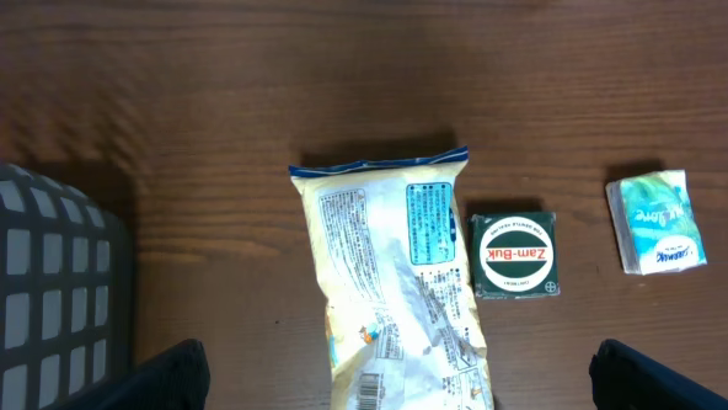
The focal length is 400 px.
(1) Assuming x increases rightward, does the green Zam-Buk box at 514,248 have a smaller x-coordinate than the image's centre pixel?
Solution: no
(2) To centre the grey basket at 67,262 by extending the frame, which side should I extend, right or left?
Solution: left
